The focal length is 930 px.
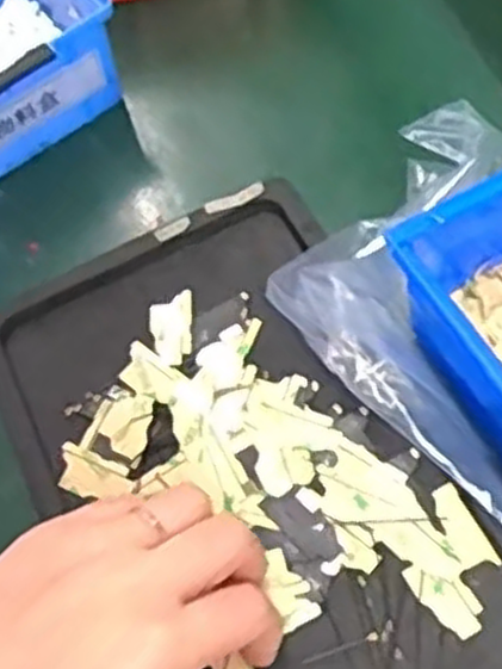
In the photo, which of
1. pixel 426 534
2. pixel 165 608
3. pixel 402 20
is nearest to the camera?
pixel 165 608

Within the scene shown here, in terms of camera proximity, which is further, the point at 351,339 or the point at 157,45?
the point at 157,45

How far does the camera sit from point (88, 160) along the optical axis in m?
0.485

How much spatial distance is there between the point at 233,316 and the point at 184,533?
4.79 inches

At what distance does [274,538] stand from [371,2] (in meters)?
0.301

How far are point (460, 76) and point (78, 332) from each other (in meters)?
0.235

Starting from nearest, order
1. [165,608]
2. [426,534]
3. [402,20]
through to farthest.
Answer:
1. [165,608]
2. [426,534]
3. [402,20]

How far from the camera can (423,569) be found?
34.4 cm

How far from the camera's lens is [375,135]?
0.450m

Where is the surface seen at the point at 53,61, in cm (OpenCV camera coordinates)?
(-9.2, -12.6, 42.8)

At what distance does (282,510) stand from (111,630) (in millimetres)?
94

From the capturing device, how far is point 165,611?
0.286m

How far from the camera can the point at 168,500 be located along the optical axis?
315 millimetres

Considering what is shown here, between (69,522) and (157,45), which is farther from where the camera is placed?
(157,45)

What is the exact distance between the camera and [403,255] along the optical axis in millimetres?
342

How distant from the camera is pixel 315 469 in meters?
0.361

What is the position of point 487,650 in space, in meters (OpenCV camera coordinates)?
(0.083, 0.112, 0.332)

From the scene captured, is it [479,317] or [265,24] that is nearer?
[479,317]

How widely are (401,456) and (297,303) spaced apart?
7.2 centimetres

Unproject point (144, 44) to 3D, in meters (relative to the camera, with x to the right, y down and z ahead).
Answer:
(-0.060, -0.162, 0.521)

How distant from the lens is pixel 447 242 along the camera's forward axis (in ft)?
1.164

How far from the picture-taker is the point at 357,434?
0.369m

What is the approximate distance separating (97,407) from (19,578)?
0.107 m
